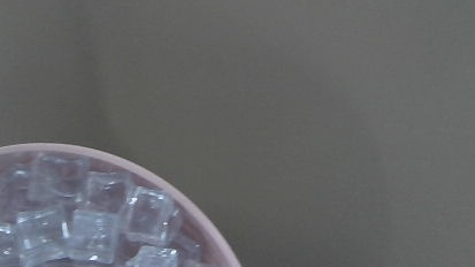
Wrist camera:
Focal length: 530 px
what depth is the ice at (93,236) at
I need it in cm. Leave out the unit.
26.7
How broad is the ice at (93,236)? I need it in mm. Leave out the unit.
24
